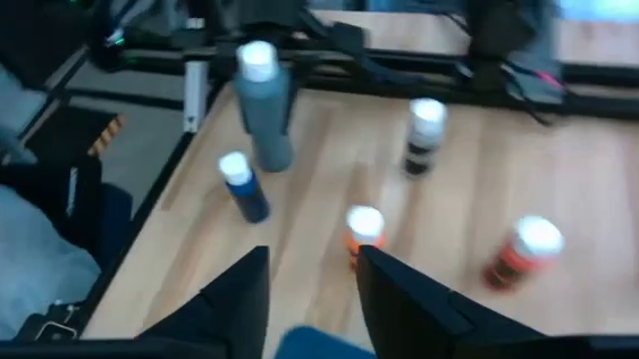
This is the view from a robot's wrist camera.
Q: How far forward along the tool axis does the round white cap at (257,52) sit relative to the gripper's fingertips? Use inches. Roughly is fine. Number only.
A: 11
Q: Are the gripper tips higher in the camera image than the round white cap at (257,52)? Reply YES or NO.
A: NO
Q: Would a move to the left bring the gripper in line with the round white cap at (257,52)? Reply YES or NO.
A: YES
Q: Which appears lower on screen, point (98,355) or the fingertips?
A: point (98,355)
